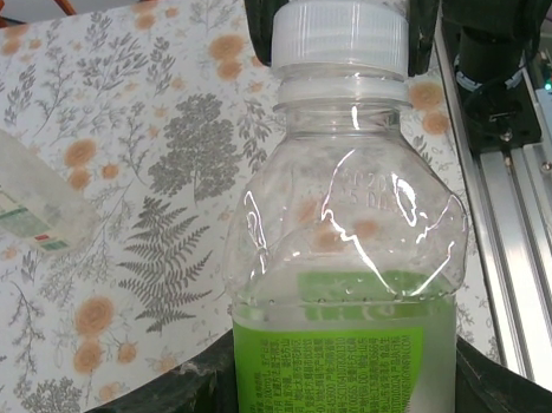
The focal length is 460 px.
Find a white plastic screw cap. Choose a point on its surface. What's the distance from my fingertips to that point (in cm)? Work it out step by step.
Where the fingertips would meet: pixel (346, 329), depth ≈ 14.9 cm
White plastic screw cap: pixel (330, 31), depth ≈ 9.5 cm
Forward = object depth - fingertip depth = 9.5 - 14.9 = -5.4 cm
Right of the fingertips ≈ -0.4 cm
Down from the fingertips ≈ -6.8 cm
Straight-line distance = √(forward² + right² + down²) = √((-5.4)² + (-0.4)² + (-6.8)²) = 8.7 cm
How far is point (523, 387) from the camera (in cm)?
9.0
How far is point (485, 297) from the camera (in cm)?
40.1
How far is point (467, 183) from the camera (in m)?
0.450
